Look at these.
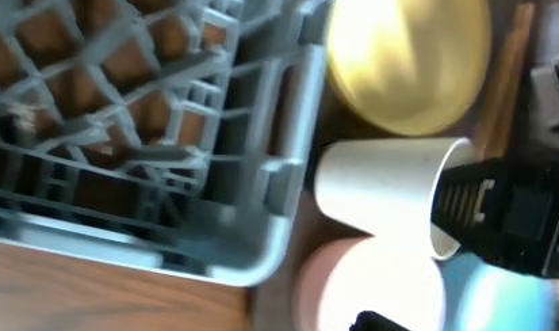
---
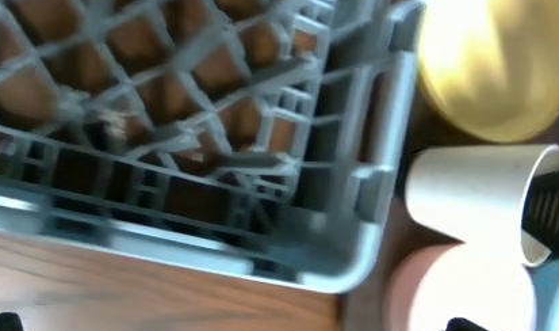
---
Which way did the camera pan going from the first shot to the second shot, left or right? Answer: Left
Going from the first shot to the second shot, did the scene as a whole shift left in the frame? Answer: No
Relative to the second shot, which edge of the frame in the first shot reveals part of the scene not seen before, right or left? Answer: Right
